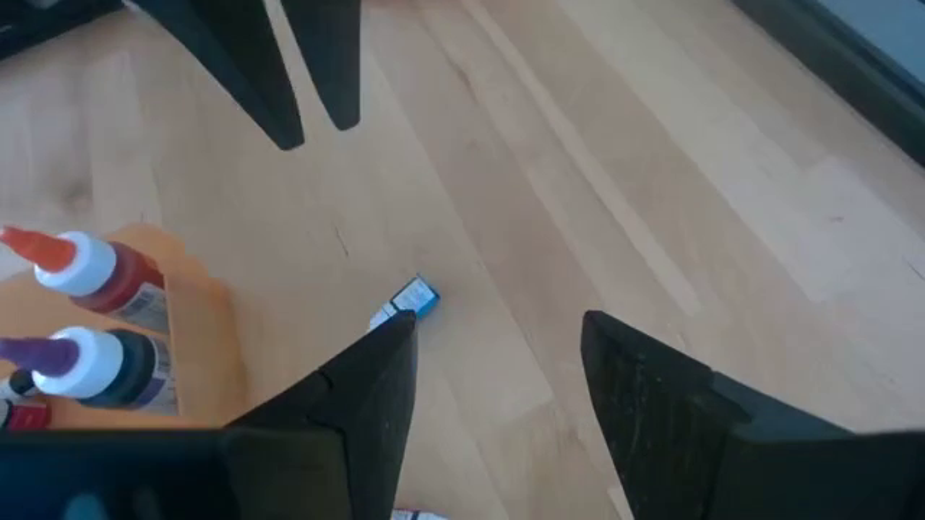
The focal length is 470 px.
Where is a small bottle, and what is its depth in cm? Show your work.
Position in the image: (94, 269)
Edge pixels: (77, 304), (99, 238)
Span in the image = √((99 - 77)² + (304 - 238)²) = 70 px
True span ≈ 3.2 cm
Depth = focal length · true span / span in the image = 470 · 3.2 / 70 = 21.5 cm
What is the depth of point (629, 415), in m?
0.086
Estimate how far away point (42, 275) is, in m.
0.205
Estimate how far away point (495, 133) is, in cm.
31.3
